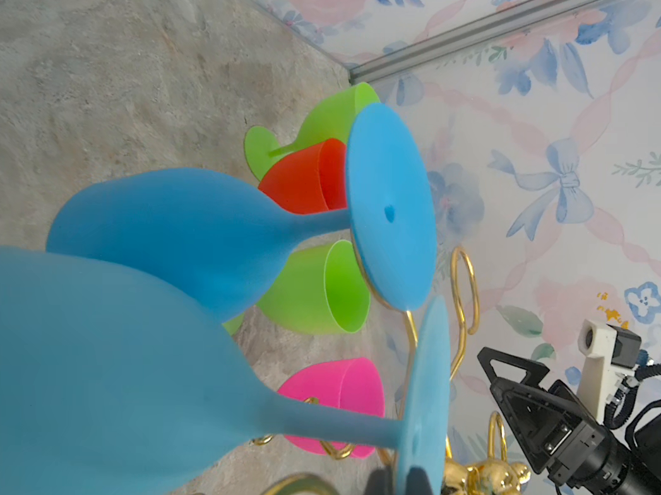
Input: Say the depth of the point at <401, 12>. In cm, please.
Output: 69.3
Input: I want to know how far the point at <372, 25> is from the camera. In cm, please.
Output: 72.4
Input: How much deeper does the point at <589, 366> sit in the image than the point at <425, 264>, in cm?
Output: 20.7
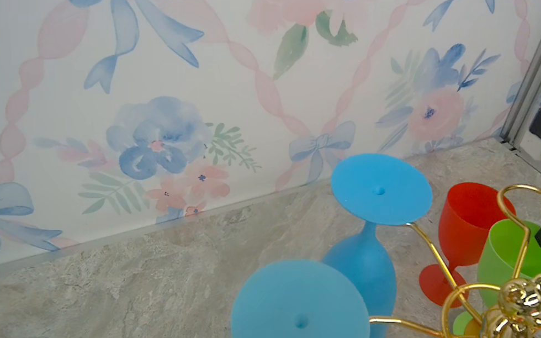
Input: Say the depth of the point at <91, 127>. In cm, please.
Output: 56.3
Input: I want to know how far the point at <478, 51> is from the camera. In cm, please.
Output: 72.1
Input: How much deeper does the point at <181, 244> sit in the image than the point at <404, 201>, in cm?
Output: 36.4
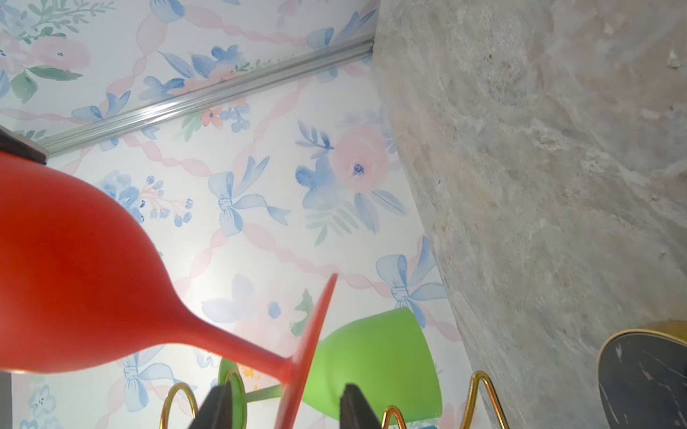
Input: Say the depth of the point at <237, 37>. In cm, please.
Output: 66.6
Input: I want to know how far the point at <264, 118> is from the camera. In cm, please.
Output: 79.5
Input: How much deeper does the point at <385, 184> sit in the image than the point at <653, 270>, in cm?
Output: 50.3
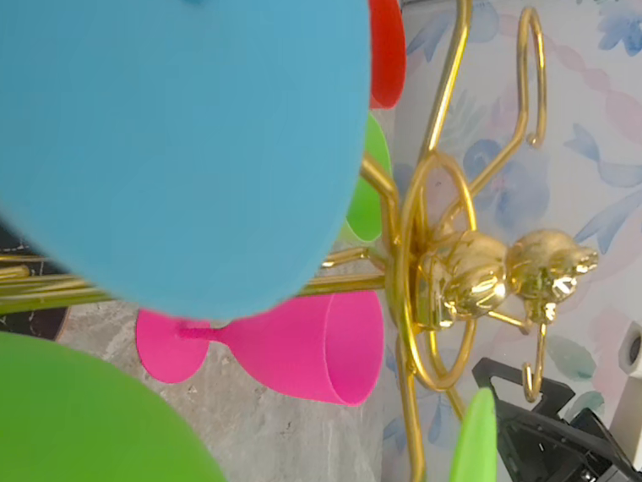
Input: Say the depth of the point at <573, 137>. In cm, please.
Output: 76.1
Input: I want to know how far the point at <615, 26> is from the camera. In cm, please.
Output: 75.4
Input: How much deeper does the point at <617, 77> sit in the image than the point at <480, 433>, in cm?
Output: 62.6
